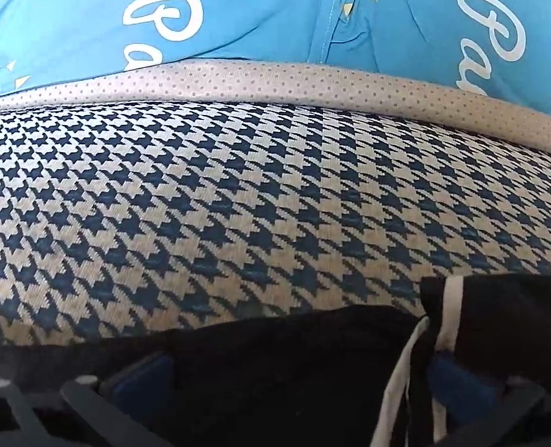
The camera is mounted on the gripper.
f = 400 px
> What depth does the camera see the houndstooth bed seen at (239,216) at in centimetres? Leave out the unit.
22.0
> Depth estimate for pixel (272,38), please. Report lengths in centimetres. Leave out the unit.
33.7
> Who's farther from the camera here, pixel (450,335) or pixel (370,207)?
pixel (370,207)
